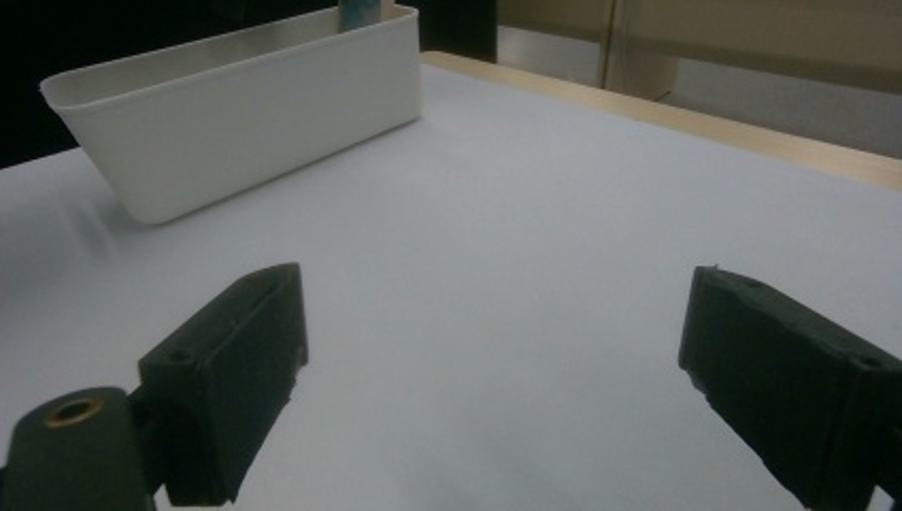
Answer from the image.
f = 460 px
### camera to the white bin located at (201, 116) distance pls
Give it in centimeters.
31.5

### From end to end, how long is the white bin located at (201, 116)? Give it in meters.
0.255

